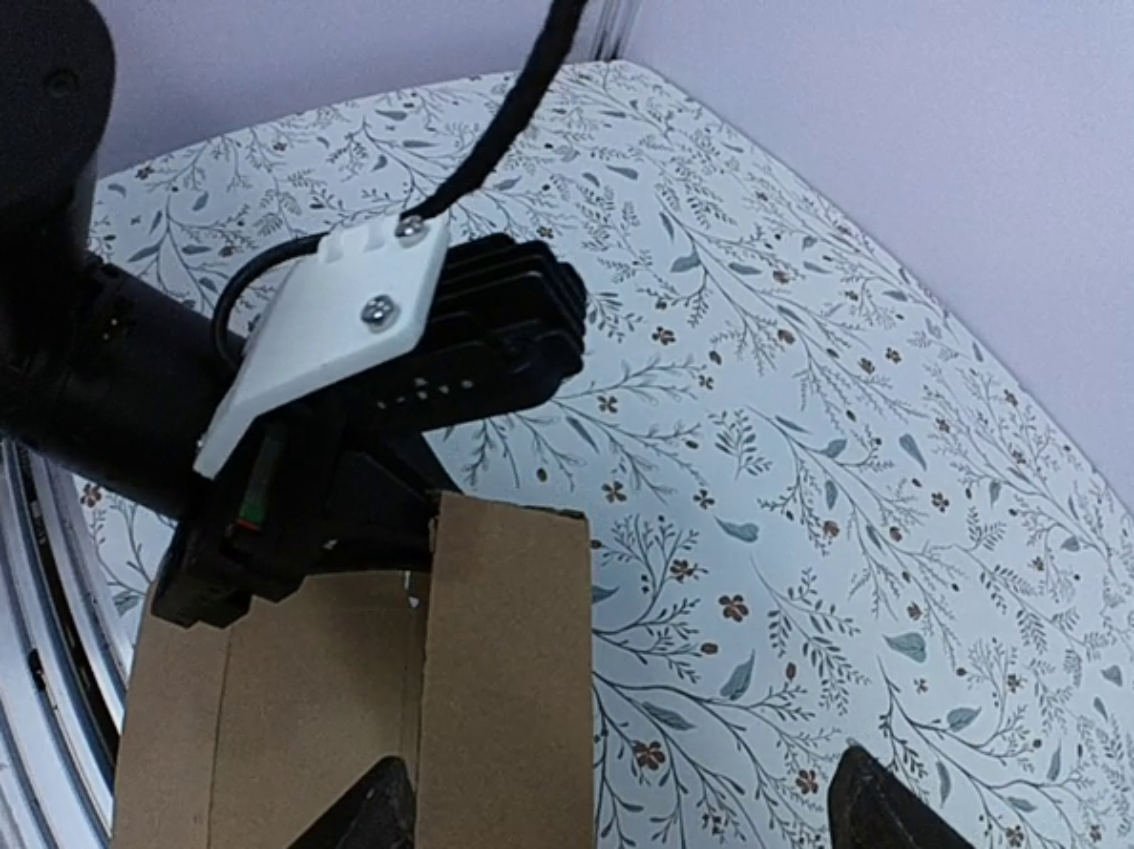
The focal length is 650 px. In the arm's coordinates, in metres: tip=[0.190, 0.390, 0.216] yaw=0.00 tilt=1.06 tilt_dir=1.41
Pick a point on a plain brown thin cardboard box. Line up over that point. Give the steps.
Plain brown thin cardboard box: at (499, 800)
Spot straight below the gripper: (555, 810)
Error right in the picture ≈ -0.013 m
Error up in the picture ≈ 0.002 m
Picture right, in the arm's axes = (cos(yaw), sin(yaw)) = (cos(0.00), sin(0.00)) = (1.000, 0.000)
Picture up, in the arm's axes = (-sin(yaw), cos(yaw)) = (0.000, 1.000)
Move = error right × picture right + error up × picture up = -0.013 × (1.000, 0.000) + 0.002 × (0.000, 1.000) = (-0.013, 0.002) m
Target = tip + move = (0.190, 0.390) + (-0.013, 0.002) = (0.177, 0.392) m
Distance to move = √((-0.013)² + 0.002²) = 0.013 m
Lined up before the move (within 0.02 m)? 0.013 < 0.02, so yes
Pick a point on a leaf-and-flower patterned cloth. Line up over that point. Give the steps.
Leaf-and-flower patterned cloth: at (854, 542)
Spot straight below the gripper: (555, 810)
Error right in the picture ≈ 0.216 m
Error up in the picture ≈ 0.167 m
Picture right, in the arm's axes = (cos(yaw), sin(yaw)) = (cos(0.00), sin(0.00)) = (1.000, 0.000)
Picture up, in the arm's axes = (-sin(yaw), cos(yaw)) = (0.000, 1.000)
Move = error right × picture right + error up × picture up = 0.216 × (1.000, 0.000) + 0.167 × (0.000, 1.000) = (0.216, 0.167) m
Target = tip + move = (0.190, 0.390) + (0.216, 0.167) = (0.406, 0.557) m
Distance to move = √(0.216² + 0.167²) = 0.273 m
Lined up before the move (within 0.02 m)? 0.273 ≥ 0.02, so no
